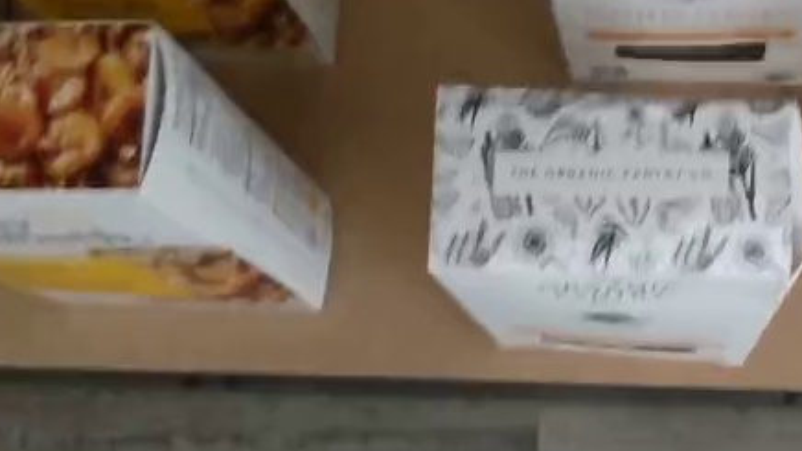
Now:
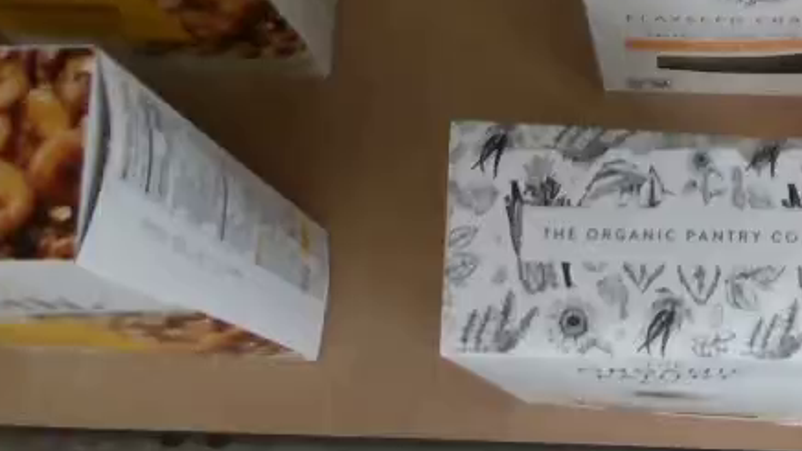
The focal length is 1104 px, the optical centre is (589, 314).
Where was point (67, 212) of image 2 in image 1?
[132, 151]
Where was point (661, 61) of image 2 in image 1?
[619, 50]
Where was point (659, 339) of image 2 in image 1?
[603, 257]
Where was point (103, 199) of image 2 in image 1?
[160, 143]
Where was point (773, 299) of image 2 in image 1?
[691, 223]
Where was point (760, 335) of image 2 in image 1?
[682, 253]
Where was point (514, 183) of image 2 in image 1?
[487, 133]
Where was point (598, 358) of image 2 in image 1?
[555, 272]
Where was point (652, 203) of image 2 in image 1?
[596, 148]
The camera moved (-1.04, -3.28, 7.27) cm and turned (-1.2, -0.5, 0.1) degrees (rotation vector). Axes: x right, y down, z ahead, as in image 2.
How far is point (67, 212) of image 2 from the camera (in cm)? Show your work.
Same point in image 1: (132, 151)
Lens distortion: small
Without the rotation = (132, 151) rotated by (1.2, 0.5, -0.1) degrees = (141, 129)
Disparity in y = 129 - 212 = -83 px
Pixels from centre = 129 - 314 = -185 px
Depth = (focal length * move down - pixels from centre * move ahead) / disparity = (1104 * (-3.28) - (-185) * 7.27) / (-83) = (-3621.12 - (-1344.95)) / (-83) = -2276.17 / (-83) = 27.4 cm
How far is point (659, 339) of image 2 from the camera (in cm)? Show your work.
Same point in image 1: (603, 257)
Lens distortion: small
Without the rotation = (603, 257) rotated by (1.2, 0.5, -0.1) degrees = (613, 234)
Disparity in y = 234 - 339 = -105 px
Pixels from centre = 234 - 314 = -80 px
Depth = (focal length * move down - pixels from centre * move ahead) / disparity = (1104 * (-3.28) - (-80) * 7.27) / (-105) = (-3621.12 - (-581.6)) / (-105) = -3039.52 / (-105) = 28.9 cm
